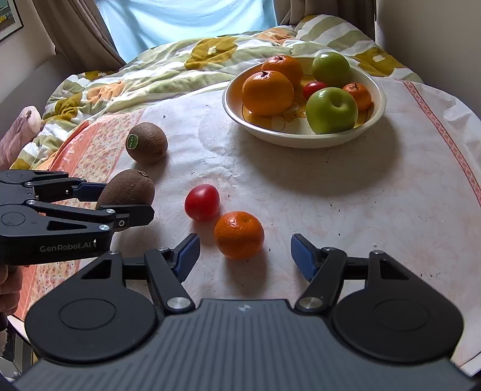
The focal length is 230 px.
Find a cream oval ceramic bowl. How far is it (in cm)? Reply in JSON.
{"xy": [304, 138], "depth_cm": 18.8}
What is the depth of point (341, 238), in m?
0.164
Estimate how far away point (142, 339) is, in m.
0.039
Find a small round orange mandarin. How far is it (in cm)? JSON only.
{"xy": [239, 234], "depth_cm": 15.5}
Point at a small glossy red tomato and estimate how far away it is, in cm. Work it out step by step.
Pixel: (202, 202)
Endpoints: (202, 184), (202, 221)
Apparent span = 221 - 184 = 37 px
True span ≈ 3.2 cm
Depth = focal length * true span / apparent span = 230 * 3.2 / 37 = 19.9 cm
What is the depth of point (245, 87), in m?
0.244
